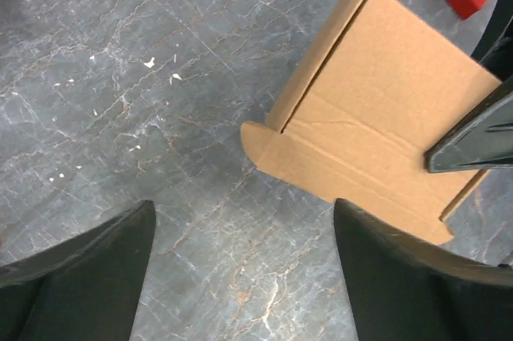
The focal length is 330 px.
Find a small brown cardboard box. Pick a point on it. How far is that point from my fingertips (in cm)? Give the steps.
Where the fingertips would meet: at (242, 208), depth ≈ 14.9 cm
Small brown cardboard box: at (387, 85), depth ≈ 17.0 cm
Forward = object depth − fingertip depth = 17.0 − 14.9 = 2.1 cm
Right of the fingertips ≈ 7.4 cm
Down from the fingertips ≈ -6.1 cm
Total distance = √(forward² + right² + down²) = √(2.1² + 7.4² + (-6.1)²) = 9.8 cm
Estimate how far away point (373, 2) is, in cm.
15.2
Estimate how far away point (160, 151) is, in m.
0.277
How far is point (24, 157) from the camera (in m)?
0.245
